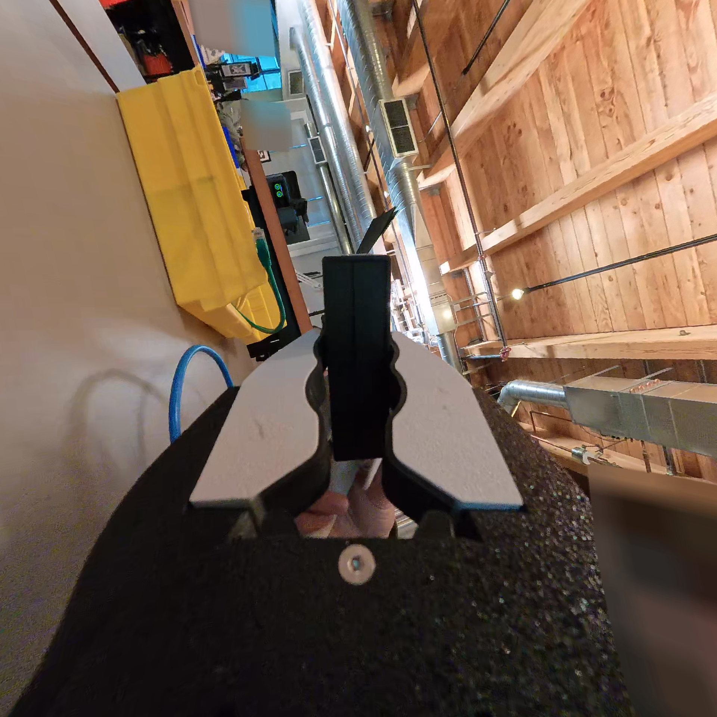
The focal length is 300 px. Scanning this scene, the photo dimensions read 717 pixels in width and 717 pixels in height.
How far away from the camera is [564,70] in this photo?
2.382m

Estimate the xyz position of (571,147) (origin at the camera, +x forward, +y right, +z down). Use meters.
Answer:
(2.509, 1.773, -1.758)

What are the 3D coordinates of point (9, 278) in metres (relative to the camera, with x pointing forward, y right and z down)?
(0.134, -0.156, -0.036)

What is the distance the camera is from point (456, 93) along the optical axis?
3.519 m

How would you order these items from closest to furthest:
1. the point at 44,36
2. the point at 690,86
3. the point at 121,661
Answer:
the point at 121,661 < the point at 44,36 < the point at 690,86

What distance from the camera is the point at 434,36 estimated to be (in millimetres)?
3397

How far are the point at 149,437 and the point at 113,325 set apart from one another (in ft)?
0.256

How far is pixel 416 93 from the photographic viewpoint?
415.8cm

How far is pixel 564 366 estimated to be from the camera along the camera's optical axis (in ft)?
10.562

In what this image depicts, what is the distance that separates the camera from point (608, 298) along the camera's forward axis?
260.6cm

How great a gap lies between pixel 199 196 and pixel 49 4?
169 mm

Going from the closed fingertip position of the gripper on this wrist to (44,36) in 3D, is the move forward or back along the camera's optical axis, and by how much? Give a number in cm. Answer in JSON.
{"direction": "forward", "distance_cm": 8.9}

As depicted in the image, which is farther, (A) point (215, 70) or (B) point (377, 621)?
(A) point (215, 70)

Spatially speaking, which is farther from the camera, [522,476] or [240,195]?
[240,195]

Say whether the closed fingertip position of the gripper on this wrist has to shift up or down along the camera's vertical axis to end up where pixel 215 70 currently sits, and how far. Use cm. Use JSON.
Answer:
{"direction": "up", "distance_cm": 289.2}

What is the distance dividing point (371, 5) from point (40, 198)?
6.110m

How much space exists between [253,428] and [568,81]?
11.882 ft

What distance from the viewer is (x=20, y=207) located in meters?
0.153

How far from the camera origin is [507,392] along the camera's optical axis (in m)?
3.043

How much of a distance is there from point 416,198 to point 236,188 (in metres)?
4.006

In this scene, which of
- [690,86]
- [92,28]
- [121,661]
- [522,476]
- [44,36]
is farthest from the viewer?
[690,86]

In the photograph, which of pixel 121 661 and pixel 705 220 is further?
pixel 705 220

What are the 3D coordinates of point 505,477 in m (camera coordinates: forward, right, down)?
(0.067, 0.033, 0.026)

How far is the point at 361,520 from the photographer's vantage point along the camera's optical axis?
0.255 metres

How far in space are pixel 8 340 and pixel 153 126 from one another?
353 mm

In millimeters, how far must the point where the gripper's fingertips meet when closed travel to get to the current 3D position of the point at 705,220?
2920

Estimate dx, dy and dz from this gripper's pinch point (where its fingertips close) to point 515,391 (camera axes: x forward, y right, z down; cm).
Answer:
(278.8, 152.7, 33.6)
